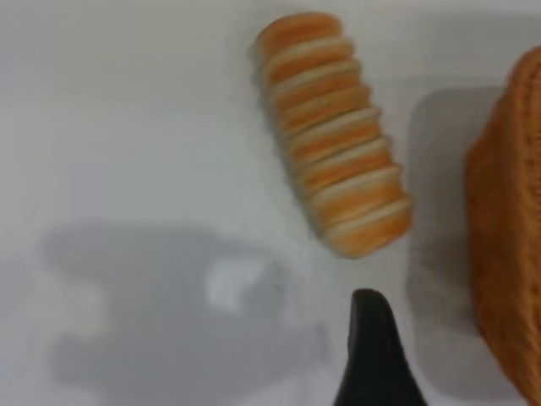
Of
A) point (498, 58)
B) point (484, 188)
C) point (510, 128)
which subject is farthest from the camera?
point (498, 58)

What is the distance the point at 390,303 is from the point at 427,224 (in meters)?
0.052

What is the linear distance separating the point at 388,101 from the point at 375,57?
30 millimetres

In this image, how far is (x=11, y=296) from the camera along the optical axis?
25.3cm

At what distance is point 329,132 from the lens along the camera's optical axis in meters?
0.257

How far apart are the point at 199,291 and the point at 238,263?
0.025 metres

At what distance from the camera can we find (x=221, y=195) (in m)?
0.283

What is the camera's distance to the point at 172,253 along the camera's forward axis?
0.272 meters

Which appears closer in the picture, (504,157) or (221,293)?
(504,157)

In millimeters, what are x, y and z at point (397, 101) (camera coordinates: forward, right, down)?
(316, 74, -65)

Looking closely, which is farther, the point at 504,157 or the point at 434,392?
the point at 434,392

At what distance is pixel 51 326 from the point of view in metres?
0.254

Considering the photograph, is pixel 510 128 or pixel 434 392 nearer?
pixel 510 128

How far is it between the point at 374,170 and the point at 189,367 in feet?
0.445

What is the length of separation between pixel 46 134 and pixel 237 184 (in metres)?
0.102

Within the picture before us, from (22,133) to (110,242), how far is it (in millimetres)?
72

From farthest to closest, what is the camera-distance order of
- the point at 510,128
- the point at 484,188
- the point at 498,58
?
1. the point at 498,58
2. the point at 484,188
3. the point at 510,128

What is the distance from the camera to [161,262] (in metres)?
0.270

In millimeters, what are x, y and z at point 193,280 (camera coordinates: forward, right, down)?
(271, -43, 37)

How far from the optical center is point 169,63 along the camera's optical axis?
29.3 centimetres

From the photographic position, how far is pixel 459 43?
1.097ft

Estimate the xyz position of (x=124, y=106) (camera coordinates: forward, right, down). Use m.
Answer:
(0.283, -0.082, -0.056)

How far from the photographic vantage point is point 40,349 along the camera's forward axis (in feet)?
0.821
